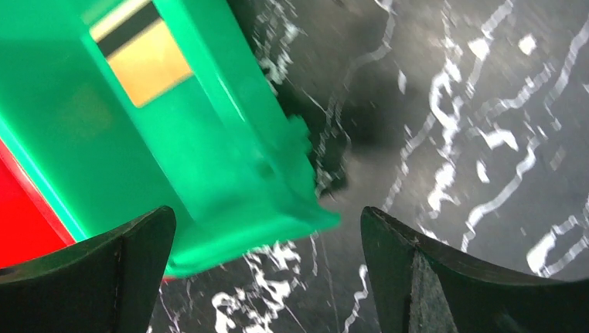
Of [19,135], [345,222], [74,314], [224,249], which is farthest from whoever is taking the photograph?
[345,222]

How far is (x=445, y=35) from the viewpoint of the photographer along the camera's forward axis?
0.172 metres

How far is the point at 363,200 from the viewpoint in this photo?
0.702 ft

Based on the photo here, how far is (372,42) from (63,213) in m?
0.184

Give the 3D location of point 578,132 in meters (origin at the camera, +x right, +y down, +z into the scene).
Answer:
(0.145, -0.017, 0.175)

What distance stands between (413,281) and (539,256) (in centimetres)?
16.1

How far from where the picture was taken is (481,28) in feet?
0.551

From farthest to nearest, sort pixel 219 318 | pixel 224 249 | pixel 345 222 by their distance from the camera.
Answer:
pixel 219 318 > pixel 345 222 > pixel 224 249

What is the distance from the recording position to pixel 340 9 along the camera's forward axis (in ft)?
0.583

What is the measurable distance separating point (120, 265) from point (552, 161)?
211 millimetres

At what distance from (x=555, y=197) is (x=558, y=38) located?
8.4cm

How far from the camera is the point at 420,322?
8.7 centimetres

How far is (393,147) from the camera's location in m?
0.198

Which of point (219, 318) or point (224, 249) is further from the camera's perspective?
point (219, 318)

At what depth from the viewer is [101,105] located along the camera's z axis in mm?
203

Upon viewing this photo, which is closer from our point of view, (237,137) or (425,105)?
(237,137)

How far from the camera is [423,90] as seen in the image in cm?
18.4

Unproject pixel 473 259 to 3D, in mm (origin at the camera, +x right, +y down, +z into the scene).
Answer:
(45, 23, 84)

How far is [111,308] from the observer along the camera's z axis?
0.091 m

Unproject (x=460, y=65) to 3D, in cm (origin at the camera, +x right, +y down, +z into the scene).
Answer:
(8.5, -5.2, 17.5)

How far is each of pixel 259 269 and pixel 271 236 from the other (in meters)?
0.077

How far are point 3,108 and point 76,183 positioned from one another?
47 mm

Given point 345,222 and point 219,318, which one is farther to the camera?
point 219,318
